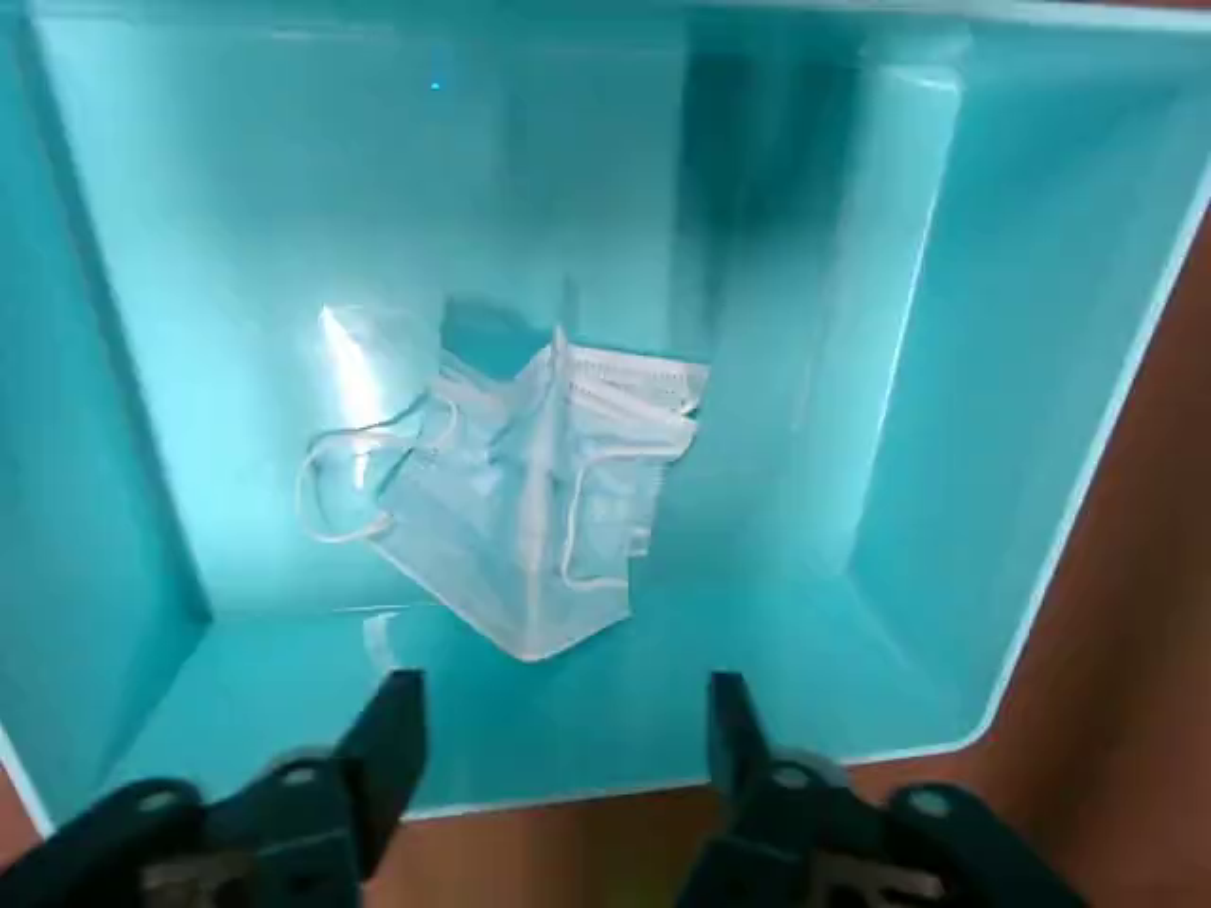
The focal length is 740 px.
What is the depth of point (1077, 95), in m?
0.215
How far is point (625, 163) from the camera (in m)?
0.254
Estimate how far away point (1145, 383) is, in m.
0.341
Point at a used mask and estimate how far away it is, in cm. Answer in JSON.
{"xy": [540, 481], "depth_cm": 25.6}
